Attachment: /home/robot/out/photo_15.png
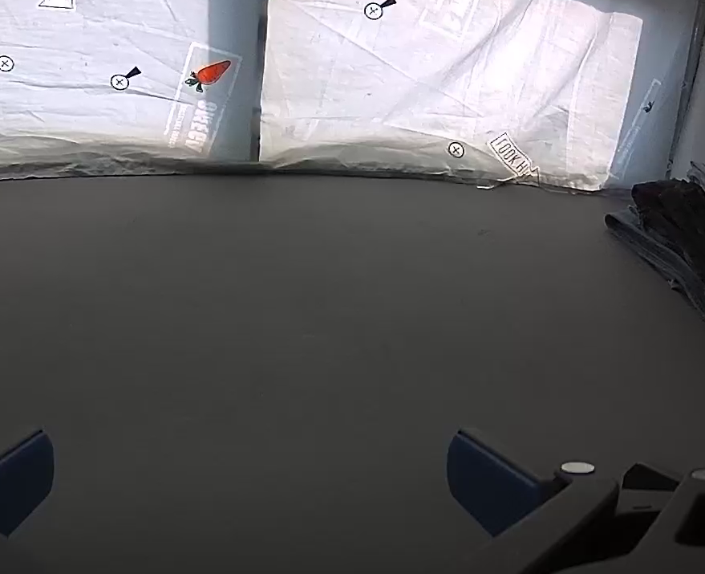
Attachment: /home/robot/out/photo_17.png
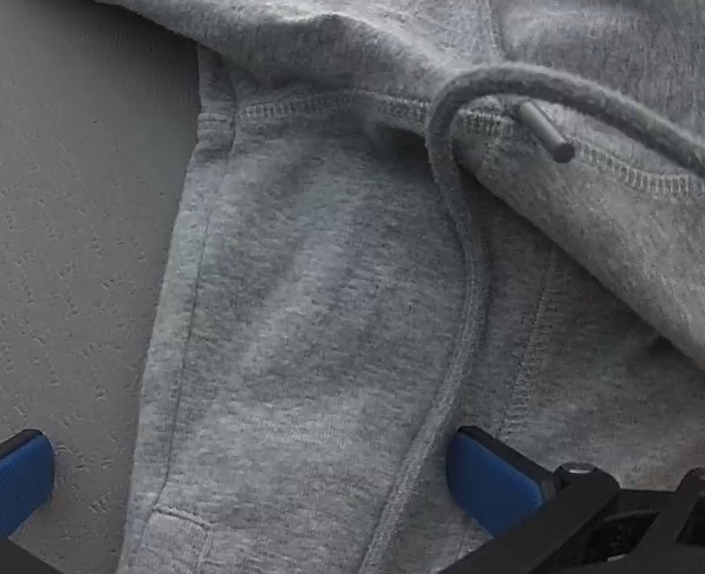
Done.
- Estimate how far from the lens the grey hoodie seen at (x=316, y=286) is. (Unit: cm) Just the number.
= 15.0
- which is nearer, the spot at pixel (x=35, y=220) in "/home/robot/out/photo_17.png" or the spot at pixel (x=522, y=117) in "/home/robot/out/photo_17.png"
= spot at pixel (x=522, y=117) in "/home/robot/out/photo_17.png"
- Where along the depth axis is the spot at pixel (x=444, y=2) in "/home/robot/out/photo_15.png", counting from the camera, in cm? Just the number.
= 87.7
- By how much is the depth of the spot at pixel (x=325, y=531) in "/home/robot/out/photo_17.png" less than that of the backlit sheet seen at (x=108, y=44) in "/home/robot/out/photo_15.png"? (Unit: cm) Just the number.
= 67.0
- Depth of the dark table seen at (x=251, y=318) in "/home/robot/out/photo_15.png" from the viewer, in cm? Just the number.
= 63.5
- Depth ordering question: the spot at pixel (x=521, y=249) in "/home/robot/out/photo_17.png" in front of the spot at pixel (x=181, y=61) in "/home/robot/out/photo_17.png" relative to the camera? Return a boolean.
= True
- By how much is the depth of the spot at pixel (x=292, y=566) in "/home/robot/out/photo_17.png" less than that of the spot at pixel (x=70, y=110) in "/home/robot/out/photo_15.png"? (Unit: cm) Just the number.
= 72.4
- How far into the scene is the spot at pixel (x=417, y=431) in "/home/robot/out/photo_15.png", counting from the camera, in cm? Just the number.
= 52.8
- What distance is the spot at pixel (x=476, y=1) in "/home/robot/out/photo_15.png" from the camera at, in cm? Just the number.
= 88.8
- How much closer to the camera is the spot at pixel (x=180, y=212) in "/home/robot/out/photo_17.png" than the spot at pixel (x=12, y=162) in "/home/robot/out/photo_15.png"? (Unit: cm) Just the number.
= 69.8
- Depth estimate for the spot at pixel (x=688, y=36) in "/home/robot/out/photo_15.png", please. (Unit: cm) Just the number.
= 99.6
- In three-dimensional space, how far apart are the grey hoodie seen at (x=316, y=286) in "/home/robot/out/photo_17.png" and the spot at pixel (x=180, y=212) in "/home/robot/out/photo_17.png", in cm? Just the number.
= 4.7
